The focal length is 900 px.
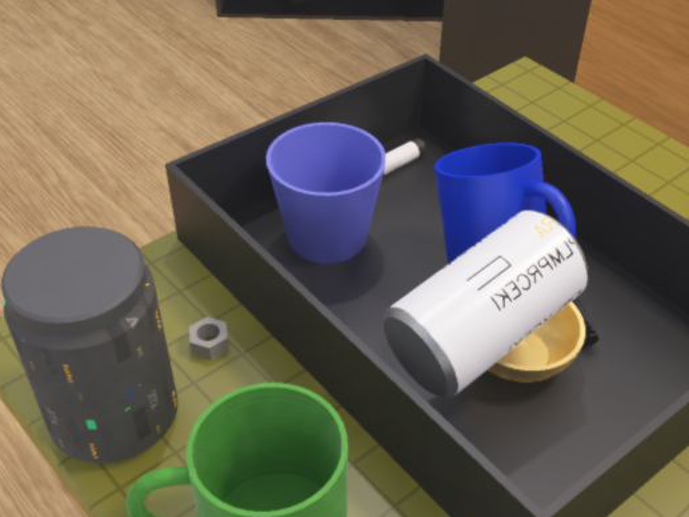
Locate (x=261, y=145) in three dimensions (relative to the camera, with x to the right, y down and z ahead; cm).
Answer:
(-6.5, -8.9, 72.1)

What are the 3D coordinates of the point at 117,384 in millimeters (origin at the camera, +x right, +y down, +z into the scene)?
(-130, 72, 524)

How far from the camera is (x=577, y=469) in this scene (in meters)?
0.567

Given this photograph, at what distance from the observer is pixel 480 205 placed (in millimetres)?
603

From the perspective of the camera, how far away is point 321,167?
721 millimetres

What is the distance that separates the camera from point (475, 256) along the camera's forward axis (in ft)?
1.806

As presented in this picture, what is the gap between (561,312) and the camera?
633mm

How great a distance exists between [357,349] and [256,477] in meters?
0.103

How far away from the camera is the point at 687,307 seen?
0.663m

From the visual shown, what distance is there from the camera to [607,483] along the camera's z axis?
1.636 feet

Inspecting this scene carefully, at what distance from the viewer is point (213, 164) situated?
0.699 metres

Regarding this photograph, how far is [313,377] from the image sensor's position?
62.4 cm

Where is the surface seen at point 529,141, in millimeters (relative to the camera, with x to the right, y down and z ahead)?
(150, -95, 725)

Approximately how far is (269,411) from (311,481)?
6.8cm
